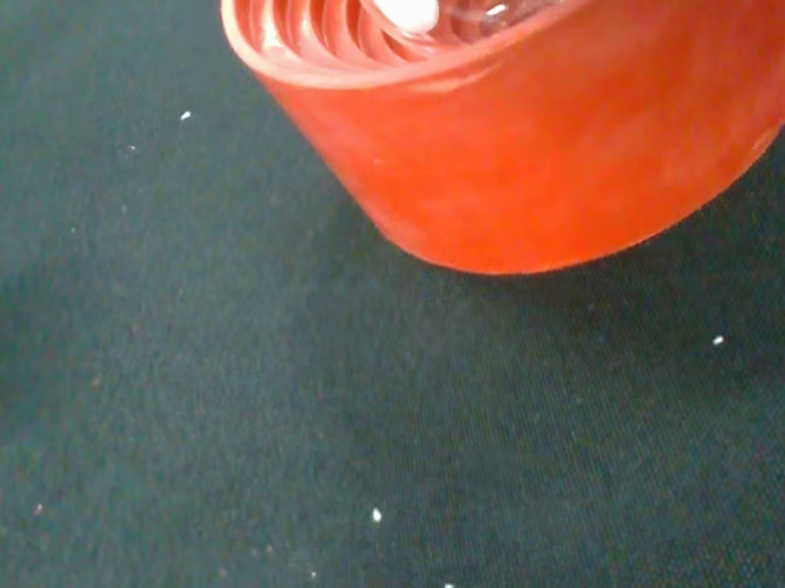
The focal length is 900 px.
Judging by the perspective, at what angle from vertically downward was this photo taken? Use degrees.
~44 deg
